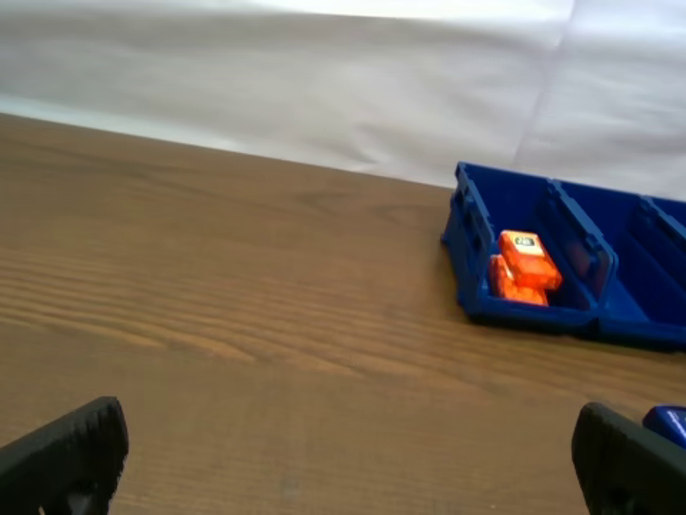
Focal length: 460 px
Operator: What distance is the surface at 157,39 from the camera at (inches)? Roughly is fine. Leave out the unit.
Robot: 21
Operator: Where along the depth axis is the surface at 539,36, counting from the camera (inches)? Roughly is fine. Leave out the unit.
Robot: 20
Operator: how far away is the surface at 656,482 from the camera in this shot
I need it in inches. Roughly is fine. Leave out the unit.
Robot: 3
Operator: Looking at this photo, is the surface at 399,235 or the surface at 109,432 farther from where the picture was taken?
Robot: surface at 399,235
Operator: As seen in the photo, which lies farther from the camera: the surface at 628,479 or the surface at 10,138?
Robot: surface at 10,138
